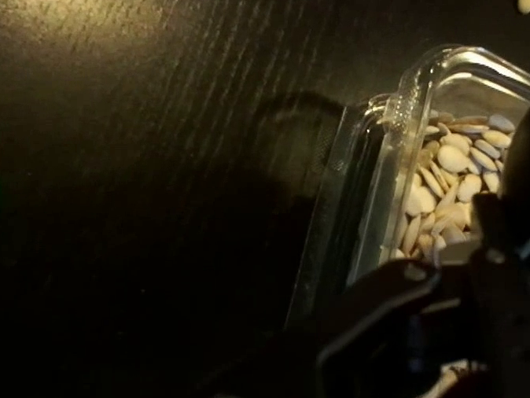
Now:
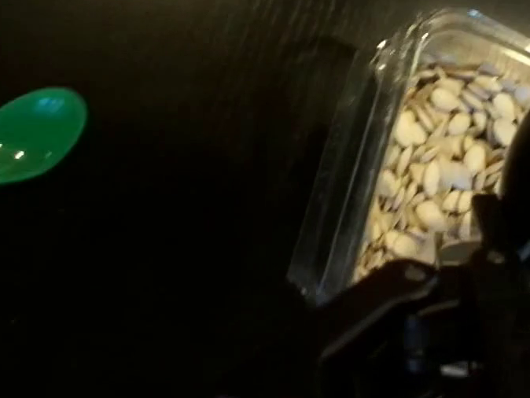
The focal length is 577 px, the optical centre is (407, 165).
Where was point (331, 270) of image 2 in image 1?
hidden
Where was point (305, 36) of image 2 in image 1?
[283, 91]
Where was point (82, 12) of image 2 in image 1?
[2, 60]
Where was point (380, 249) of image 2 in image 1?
hidden
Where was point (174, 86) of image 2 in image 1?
[122, 152]
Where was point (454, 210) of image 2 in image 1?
hidden
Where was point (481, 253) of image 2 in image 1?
on the gripper
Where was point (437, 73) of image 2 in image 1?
[442, 127]
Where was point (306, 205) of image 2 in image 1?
[289, 295]
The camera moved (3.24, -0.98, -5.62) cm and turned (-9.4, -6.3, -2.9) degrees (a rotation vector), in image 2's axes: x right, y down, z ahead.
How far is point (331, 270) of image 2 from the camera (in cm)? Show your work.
In image 1: hidden, so can't triangulate
Depth ≈ 28.9 cm
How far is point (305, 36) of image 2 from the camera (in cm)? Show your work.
In image 1: (283, 91)
Lens distortion: small
Without the rotation = (283, 91) rotated by (9.4, 6.3, 2.9) degrees = (351, -11)
Parallax in y = -11 - 36 = -47 px
Pixels from centre = -11 - 165 = -176 px
Depth = (focal length * move down - pixels from centre * move ahead) / parallax = (577 * (-0.98) - (-176) * (-5.62)) / (-47) = (-565.46 - 989.12) / (-47) = -1554.58 / (-47) = 33.1 cm
